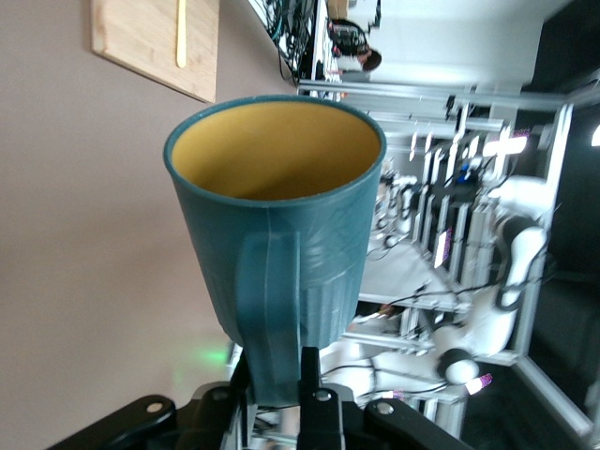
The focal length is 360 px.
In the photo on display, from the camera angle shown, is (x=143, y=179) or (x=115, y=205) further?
(x=143, y=179)

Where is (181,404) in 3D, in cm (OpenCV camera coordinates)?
(-26.2, 37.8, 77.7)

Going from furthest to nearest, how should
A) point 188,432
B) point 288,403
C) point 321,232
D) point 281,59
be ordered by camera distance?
point 281,59, point 288,403, point 321,232, point 188,432

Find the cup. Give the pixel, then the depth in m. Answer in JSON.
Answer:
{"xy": [280, 216], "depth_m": 0.108}

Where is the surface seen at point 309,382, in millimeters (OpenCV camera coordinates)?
(2, 54, 129)

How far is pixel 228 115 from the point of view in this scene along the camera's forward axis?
0.157 meters

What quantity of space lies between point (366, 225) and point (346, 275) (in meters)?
0.020

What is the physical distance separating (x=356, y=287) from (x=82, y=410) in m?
0.490

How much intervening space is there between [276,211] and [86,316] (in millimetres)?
455

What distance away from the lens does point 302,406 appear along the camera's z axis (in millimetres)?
113

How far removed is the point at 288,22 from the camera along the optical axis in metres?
1.355

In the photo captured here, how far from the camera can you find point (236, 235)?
4.46 inches

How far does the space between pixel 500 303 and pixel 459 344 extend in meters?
0.172

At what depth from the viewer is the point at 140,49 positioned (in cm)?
48.4

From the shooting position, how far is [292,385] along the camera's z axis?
130 mm

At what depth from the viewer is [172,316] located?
69.7 cm

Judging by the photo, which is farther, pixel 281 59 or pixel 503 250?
pixel 281 59

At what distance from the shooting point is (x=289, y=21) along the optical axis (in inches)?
53.89
